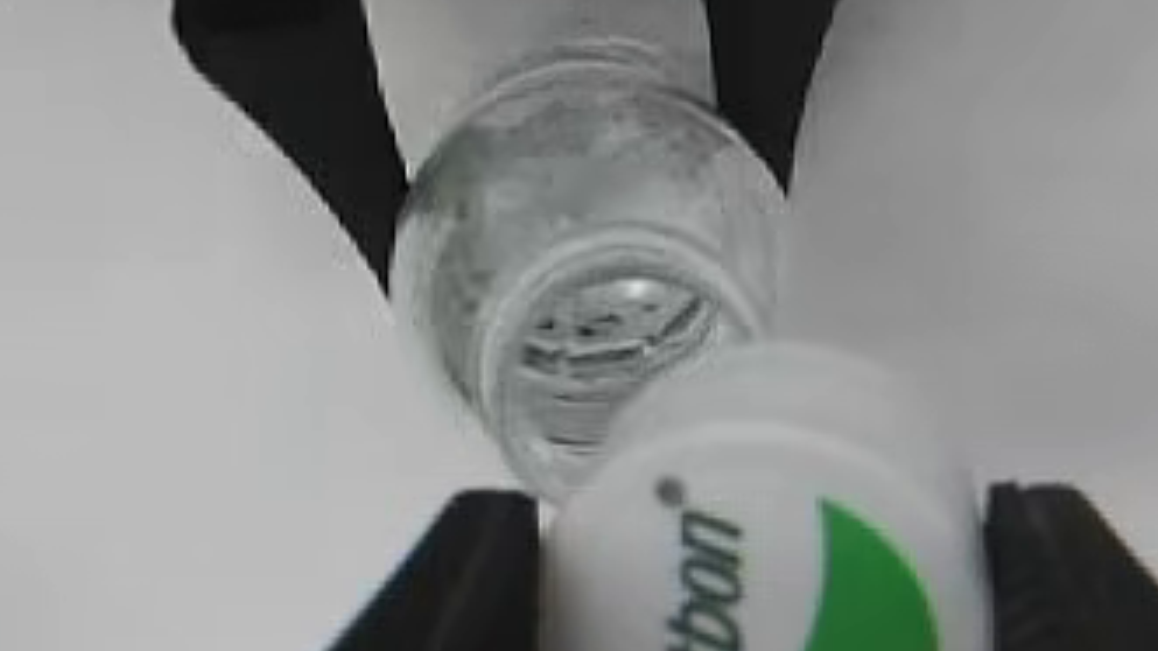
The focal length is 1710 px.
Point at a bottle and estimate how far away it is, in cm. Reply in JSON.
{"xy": [592, 222], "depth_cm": 22.5}
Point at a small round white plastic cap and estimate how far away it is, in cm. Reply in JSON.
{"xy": [764, 572], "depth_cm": 10.7}
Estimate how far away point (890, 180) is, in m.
0.357
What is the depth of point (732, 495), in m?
0.107
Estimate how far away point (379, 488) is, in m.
0.352
